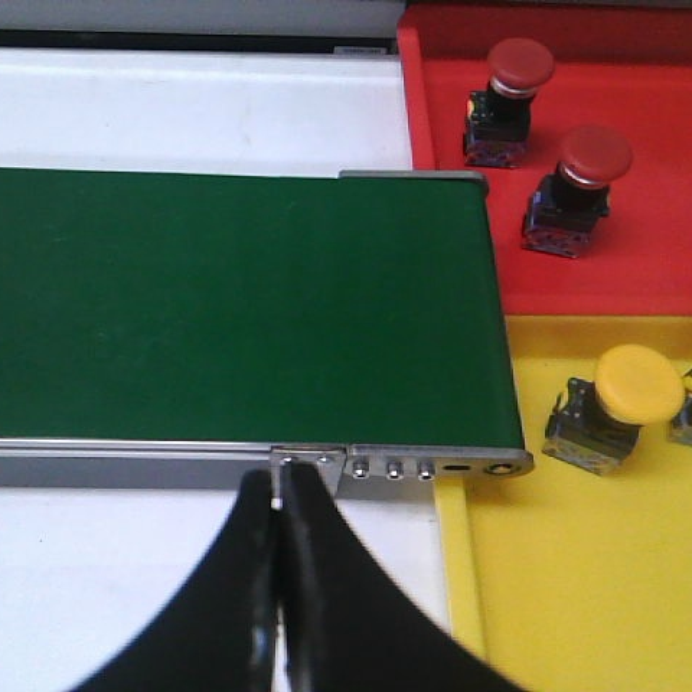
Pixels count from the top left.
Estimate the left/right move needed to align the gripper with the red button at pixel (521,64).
Around 13.9 centimeters to the right.
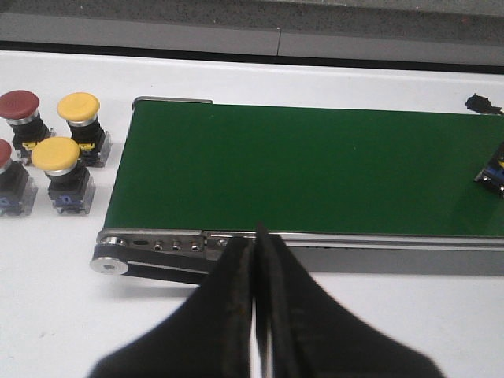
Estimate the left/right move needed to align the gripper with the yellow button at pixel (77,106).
Around 16.4 centimeters to the left.
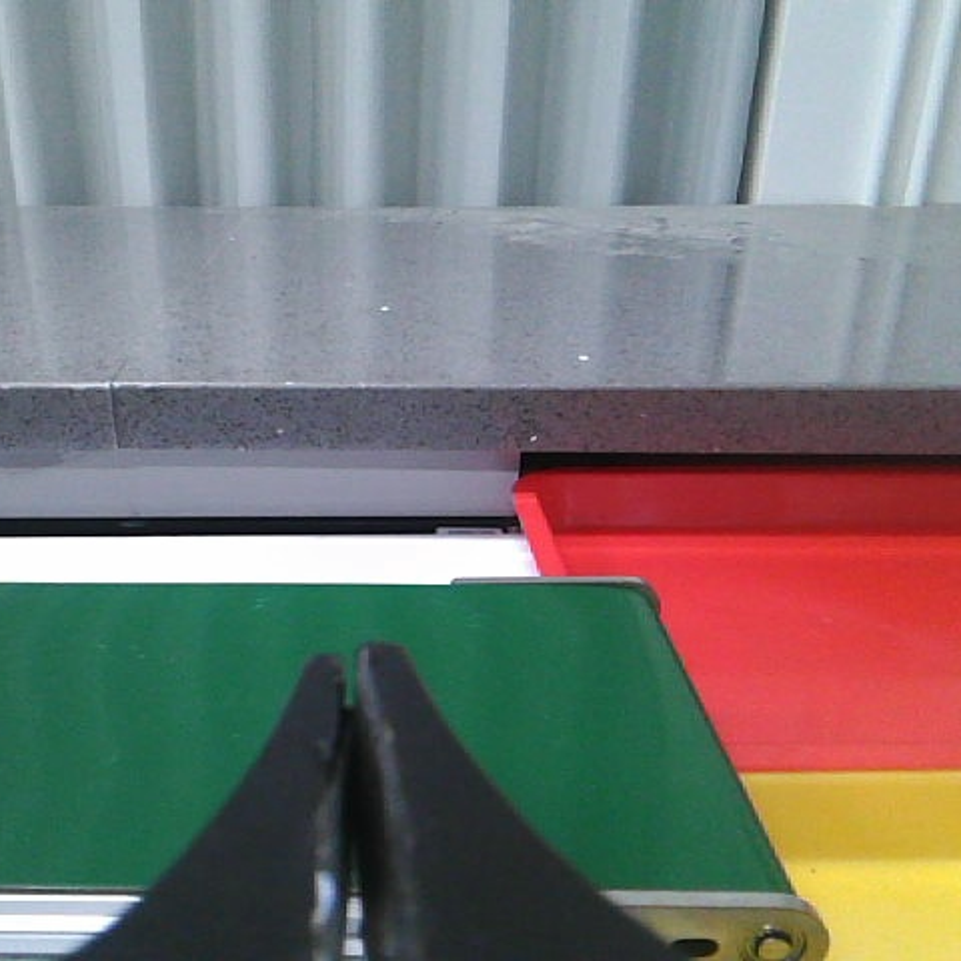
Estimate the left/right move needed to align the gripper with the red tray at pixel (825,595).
Around 23.6 centimeters to the right.
